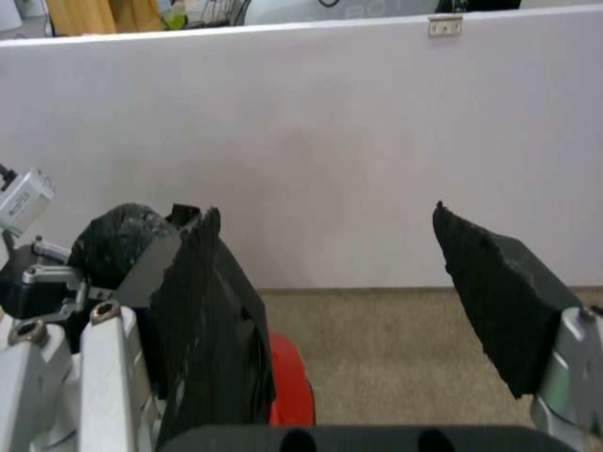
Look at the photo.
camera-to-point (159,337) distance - 7.4 centimeters
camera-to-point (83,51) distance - 46.7 centimeters
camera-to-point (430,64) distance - 45.7 centimeters
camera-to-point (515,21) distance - 42.9 centimeters
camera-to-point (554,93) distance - 47.1 centimeters
